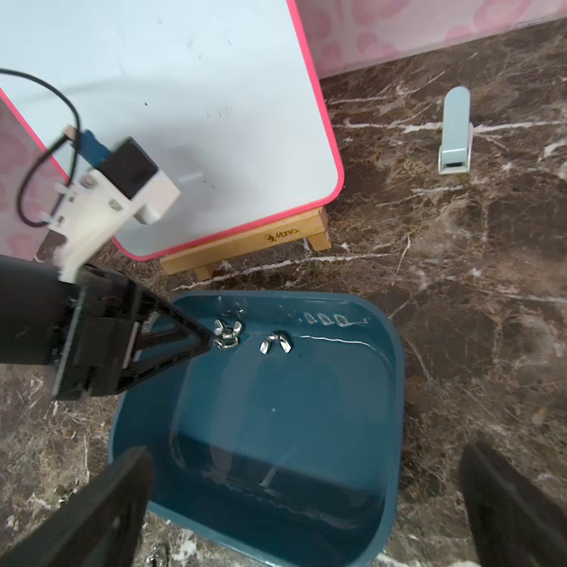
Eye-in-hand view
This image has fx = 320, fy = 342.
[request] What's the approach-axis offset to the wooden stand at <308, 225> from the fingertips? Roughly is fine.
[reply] About 0.23 meters.
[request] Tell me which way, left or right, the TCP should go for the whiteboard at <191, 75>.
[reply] Left.
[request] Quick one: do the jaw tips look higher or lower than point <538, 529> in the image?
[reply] Higher.
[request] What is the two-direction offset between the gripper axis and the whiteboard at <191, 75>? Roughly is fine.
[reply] Left 0.09 meters, then up 0.11 meters.
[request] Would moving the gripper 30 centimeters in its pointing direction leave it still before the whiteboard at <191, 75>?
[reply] No.
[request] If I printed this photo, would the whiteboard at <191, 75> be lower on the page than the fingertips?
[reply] No.
